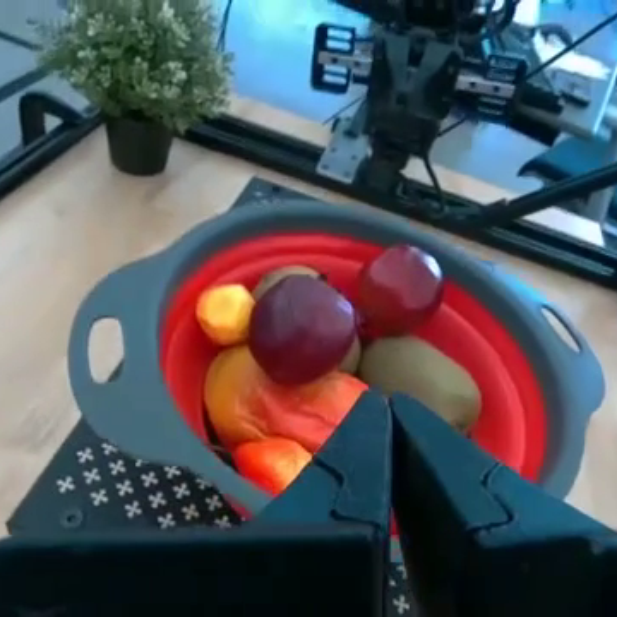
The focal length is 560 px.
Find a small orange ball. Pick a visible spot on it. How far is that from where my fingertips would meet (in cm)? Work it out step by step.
Where the fingertips would meet: at (383, 411), depth ≈ 11.0 cm
Small orange ball: at (223, 312), depth ≈ 25.3 cm
Ahead = object depth − fingertip depth = 25.3 − 11.0 = 14.3 cm
Right of the fingertips ≈ -5.9 cm
Down from the fingertips ≈ -2.0 cm
Distance = √(ahead² + right² + down²) = √(14.3² + (-5.9)² + (-2.0)²) = 15.6 cm
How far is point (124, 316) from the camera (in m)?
0.214
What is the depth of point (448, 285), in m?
0.315
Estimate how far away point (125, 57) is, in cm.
51.9
